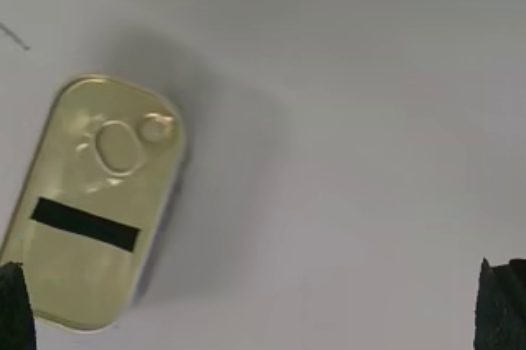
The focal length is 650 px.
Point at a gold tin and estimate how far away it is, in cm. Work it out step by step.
Location: (108, 164)
Edge pixels: (51, 320), (136, 86)
Apparent size = √((136 - 51)² + (320 - 86)²) = 249 px
True size ≈ 10.1 cm
Depth = focal length × true size / apparent size = 650 × 10.1 / 249 = 26.4 cm
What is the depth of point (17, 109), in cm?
30.7
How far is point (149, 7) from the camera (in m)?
0.311
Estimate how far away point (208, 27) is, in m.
0.314
